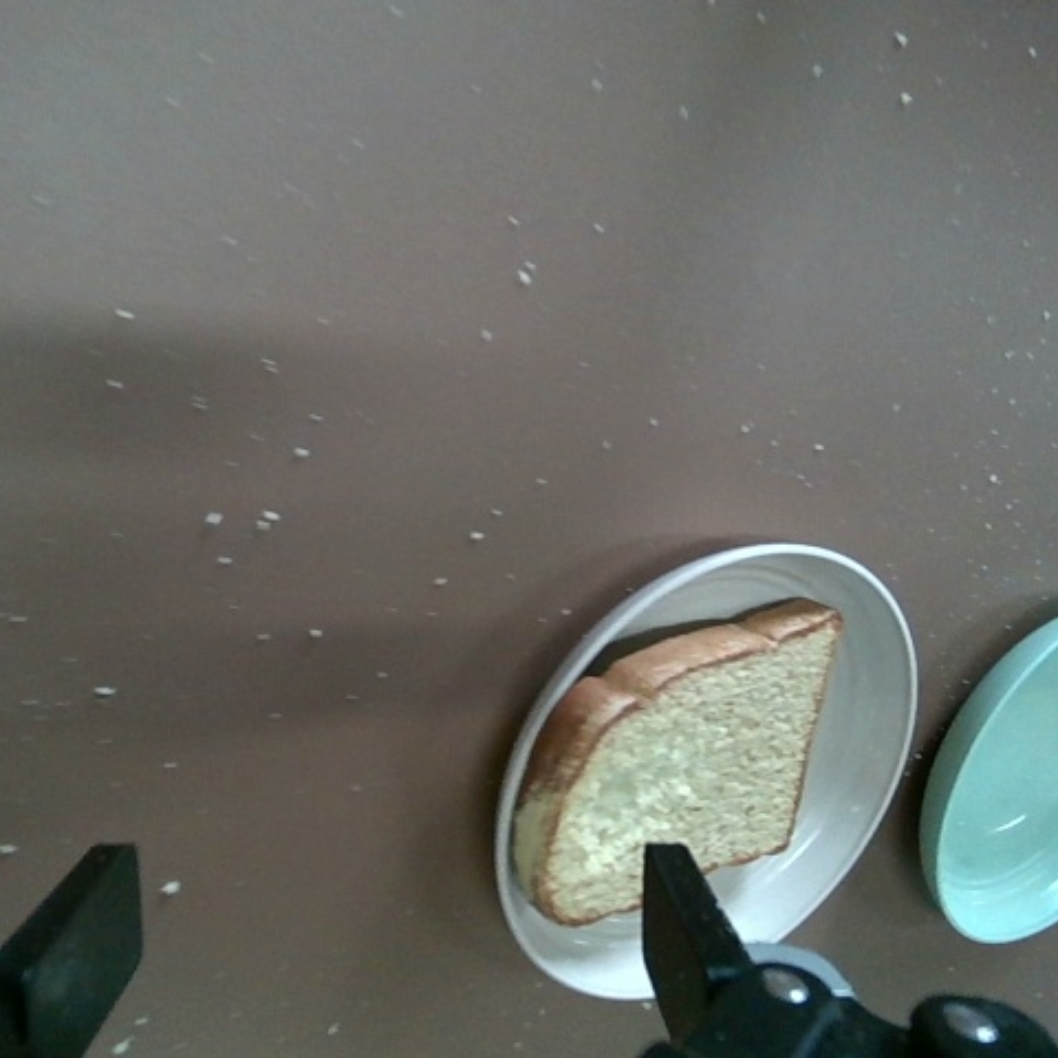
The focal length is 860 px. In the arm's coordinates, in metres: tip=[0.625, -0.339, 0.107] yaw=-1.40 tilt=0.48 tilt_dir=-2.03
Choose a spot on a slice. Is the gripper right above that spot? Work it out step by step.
Slice: at (684, 743)
Where the gripper would land: (268, 620)
Gap right in the image ≈ 0.134 m
Gap up in the image ≈ -0.062 m
Image right, in the arm's axes = (cos(yaw), sin(yaw)) = (cos(-1.40), sin(-1.40)) = (0.170, -0.985)
Image up, in the arm's axes = (-sin(yaw), cos(yaw)) = (0.985, 0.170)
Move = gap right × image right + gap up × image up = 0.134 × (0.170, -0.985) + (-0.062) × (0.985, 0.170) = (-0.038, -0.143) m
New position = tip + move = (0.625, -0.339) + (-0.038, -0.143) = (0.587, -0.482) m
Length of the move = √((-0.038)² + (-0.143)²) = 0.148 m
Lined up (within 0.02 m)? 0.148 ≥ 0.02, so no
